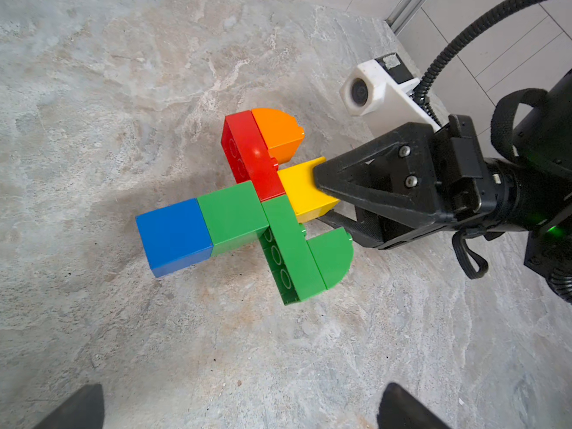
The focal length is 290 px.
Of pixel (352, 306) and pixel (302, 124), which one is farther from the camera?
Pixel (302, 124).
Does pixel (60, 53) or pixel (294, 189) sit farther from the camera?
Pixel (60, 53).
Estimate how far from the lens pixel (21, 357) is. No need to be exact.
15 centimeters.
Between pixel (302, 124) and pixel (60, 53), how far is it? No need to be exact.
27 centimeters.
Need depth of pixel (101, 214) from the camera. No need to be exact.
21 centimeters.
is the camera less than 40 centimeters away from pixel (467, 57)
No.
